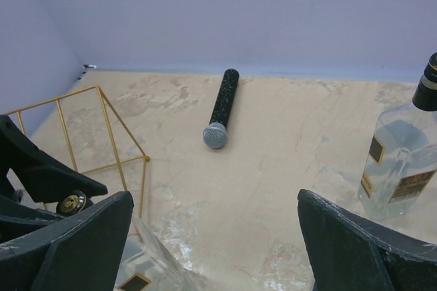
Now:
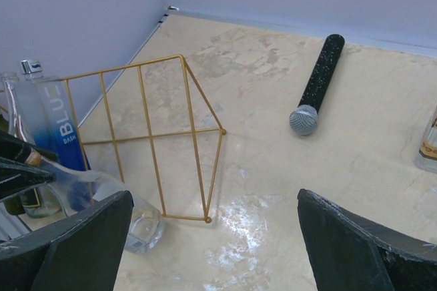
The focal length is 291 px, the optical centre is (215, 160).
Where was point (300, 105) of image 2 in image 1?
[210, 123]
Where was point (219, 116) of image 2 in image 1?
[142, 146]
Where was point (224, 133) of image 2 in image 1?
[148, 159]
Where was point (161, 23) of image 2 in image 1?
[79, 79]
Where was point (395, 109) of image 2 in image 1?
[285, 118]
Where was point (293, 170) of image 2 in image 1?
[213, 178]
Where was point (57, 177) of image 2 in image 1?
moved
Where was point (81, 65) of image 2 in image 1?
out of view
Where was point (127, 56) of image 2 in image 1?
[47, 111]
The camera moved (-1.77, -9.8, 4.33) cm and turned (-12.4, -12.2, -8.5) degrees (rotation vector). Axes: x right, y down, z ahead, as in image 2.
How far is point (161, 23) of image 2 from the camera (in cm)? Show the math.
In image 1: (79, 79)
Lens distortion: small
Without the rotation = (79, 79) rotated by (12.4, 12.2, 8.5) degrees = (158, -1)
Shift in y = -1 - 23 = -24 px
Pixels from centre = -1 - 160 = -161 px
Depth = (focal length * move down - pixels from centre * move ahead) / shift = (291 * (-9.8) - (-161) * 4.33) / (-24) = (-2851.8 - (-697.13)) / (-24) = -2154.67 / (-24) = 89.8 cm
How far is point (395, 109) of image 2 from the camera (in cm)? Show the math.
In image 1: (285, 118)
Lens distortion: small
Without the rotation = (285, 118) rotated by (12.4, 12.2, 8.5) degrees = (373, 62)
Shift in y = 62 - 109 = -47 px
Pixels from centre = 62 - 160 = -98 px
Depth = (focal length * move down - pixels from centre * move ahead) / shift = (291 * (-9.8) - (-98) * 4.33) / (-47) = (-2851.8 - (-424.34)) / (-47) = -2427.46 / (-47) = 51.6 cm
